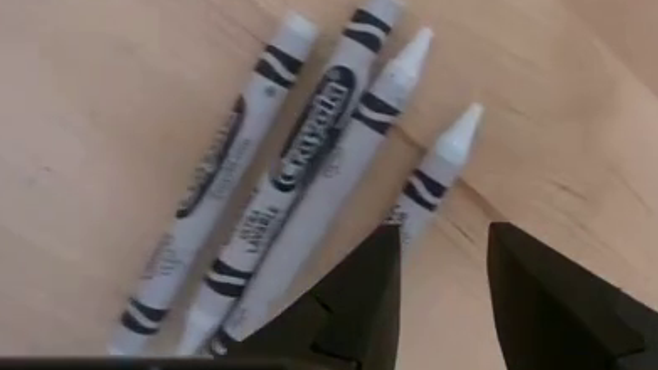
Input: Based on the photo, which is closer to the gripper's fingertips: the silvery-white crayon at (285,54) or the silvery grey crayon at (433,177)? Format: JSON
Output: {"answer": "silvery grey crayon"}
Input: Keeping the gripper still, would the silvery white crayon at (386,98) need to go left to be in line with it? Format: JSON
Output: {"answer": false}
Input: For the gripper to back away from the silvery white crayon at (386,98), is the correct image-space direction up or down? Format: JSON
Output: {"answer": "down"}
